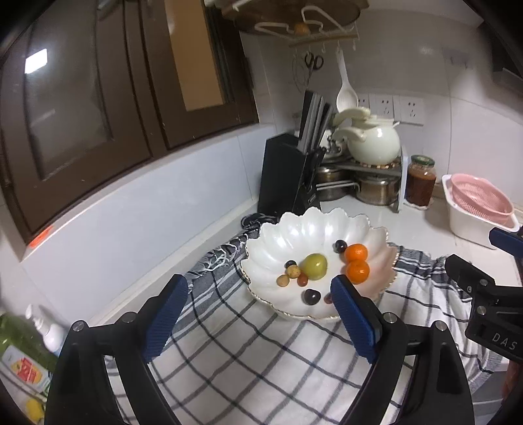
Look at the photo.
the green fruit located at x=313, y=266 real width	4.7 cm
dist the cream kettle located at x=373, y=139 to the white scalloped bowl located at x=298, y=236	31.1 cm
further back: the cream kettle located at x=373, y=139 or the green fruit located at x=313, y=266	the cream kettle
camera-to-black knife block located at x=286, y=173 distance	45.1 cm
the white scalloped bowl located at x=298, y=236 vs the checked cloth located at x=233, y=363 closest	the checked cloth
